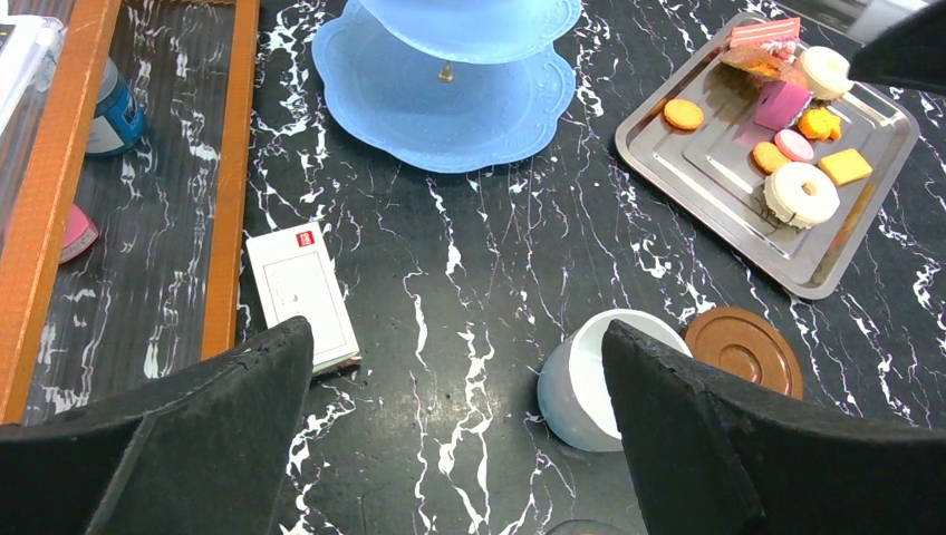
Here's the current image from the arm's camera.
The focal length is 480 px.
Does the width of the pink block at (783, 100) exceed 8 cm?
nope
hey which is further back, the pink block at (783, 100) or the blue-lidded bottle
pink block
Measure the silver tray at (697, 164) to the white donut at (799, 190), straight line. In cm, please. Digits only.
9.7
